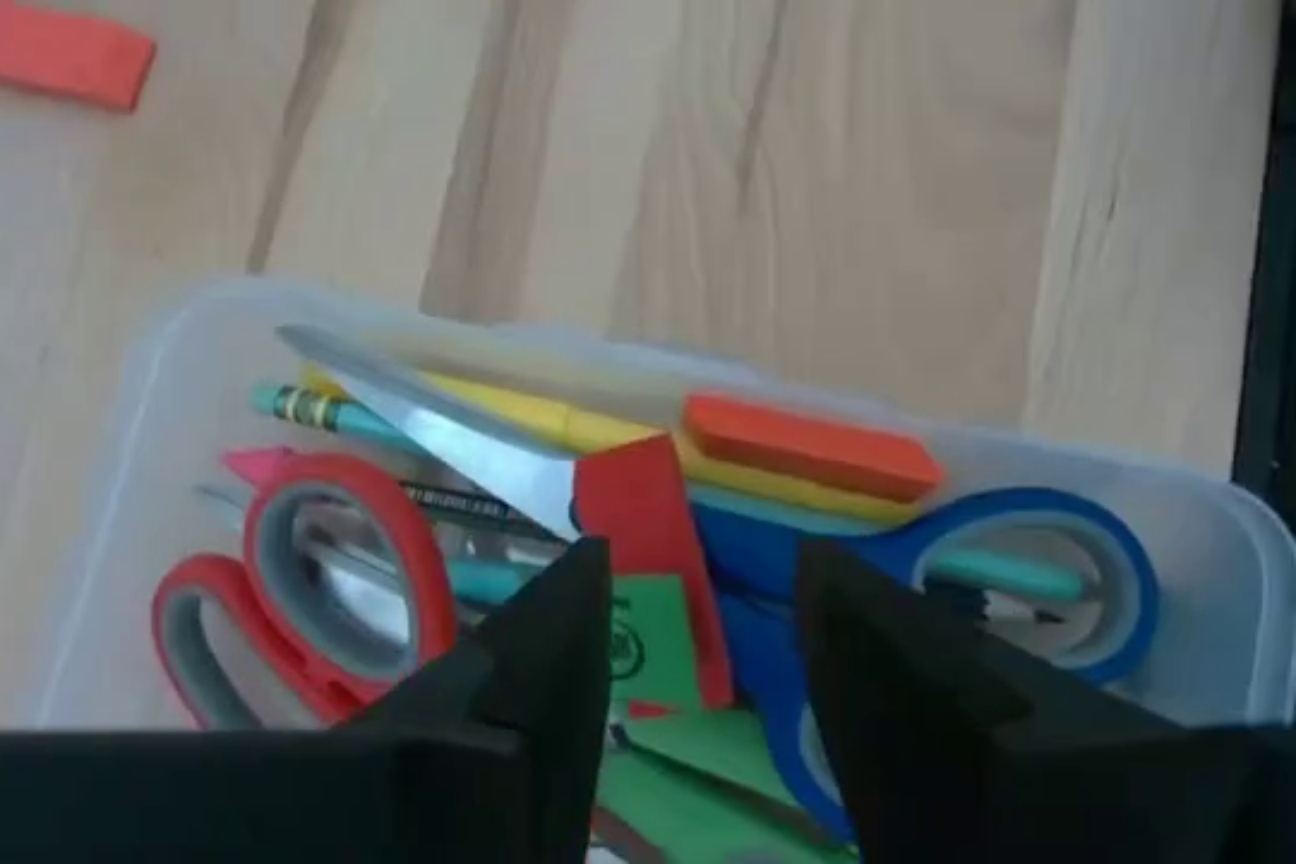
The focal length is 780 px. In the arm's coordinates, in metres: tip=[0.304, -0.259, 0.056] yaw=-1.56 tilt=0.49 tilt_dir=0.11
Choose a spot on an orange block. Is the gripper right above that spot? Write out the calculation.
Orange block: pixel (838, 454)
Spot straight below the gripper: (701, 570)
Offset right in the image ≈ 0.025 m
Offset up in the image ≈ 0.020 m
Image right, in the arm's axes = (cos(yaw), sin(yaw)) = (cos(-1.56), sin(-1.56)) = (0.011, -1.000)
Image up, in the arm's axes = (-sin(yaw), cos(yaw)) = (1.000, 0.011)
Move = offset right × image right + offset up × image up = 0.025 × (0.011, -1.000) + 0.020 × (1.000, 0.011) = (0.020, -0.025) m
New position = tip + move = (0.304, -0.259) + (0.020, -0.025) = (0.324, -0.284) m
Length of the move = √(0.020² + (-0.025)²) = 0.032 m
Lined up (within 0.02 m)? 0.032 ≥ 0.02, so no
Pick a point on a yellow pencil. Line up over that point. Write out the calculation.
Yellow pencil: pixel (572, 428)
Spot straight below the gripper: (701, 570)
Offset right in the image ≈ -0.025 m
Offset up in the image ≈ 0.027 m
Image right, in the arm's axes = (cos(yaw), sin(yaw)) = (cos(-1.56), sin(-1.56)) = (0.011, -1.000)
Image up, in the arm's axes = (-sin(yaw), cos(yaw)) = (1.000, 0.011)
Move = offset right × image right + offset up × image up = -0.025 × (0.011, -1.000) + 0.027 × (1.000, 0.011) = (0.027, 0.025) m
New position = tip + move = (0.304, -0.259) + (0.027, 0.025) = (0.331, -0.234) m
Length of the move = √(0.027² + 0.025²) = 0.037 m
Lined up before moving (within 0.02 m)? 0.037 ≥ 0.02, so no
